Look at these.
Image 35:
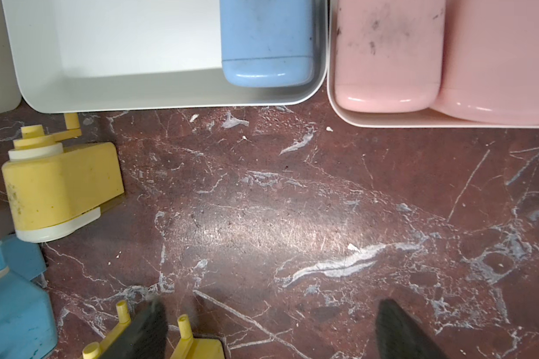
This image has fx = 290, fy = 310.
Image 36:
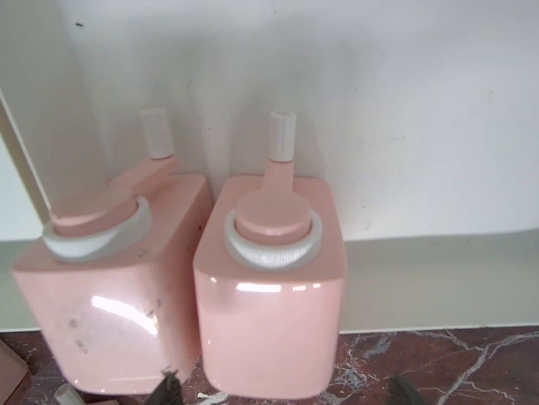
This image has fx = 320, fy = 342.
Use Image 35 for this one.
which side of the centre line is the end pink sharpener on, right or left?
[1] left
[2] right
[2] right
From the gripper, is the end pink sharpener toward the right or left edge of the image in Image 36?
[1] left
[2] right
[1] left
